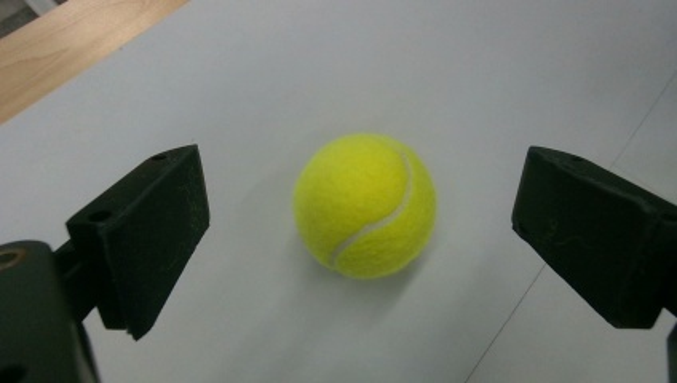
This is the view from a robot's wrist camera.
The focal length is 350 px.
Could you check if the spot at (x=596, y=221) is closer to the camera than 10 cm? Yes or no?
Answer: yes
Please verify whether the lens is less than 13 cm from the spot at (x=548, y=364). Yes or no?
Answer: no
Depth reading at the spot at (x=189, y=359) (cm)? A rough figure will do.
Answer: ~17 cm
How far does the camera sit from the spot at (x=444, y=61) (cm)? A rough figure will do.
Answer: ~24 cm
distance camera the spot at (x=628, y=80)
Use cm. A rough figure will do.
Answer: ~24 cm
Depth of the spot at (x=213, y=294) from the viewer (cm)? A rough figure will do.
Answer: ~18 cm
